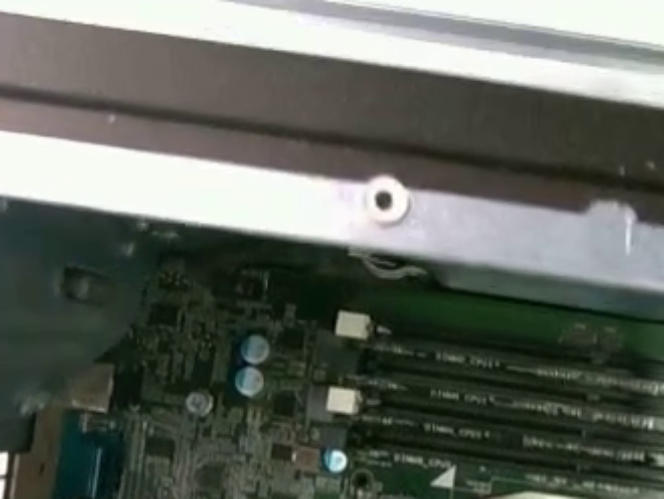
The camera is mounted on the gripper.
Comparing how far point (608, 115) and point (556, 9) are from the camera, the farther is point (556, 9).
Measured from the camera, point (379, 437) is 221 millimetres away.
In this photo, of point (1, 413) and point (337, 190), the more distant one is point (1, 413).
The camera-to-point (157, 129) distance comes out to 83 millimetres.
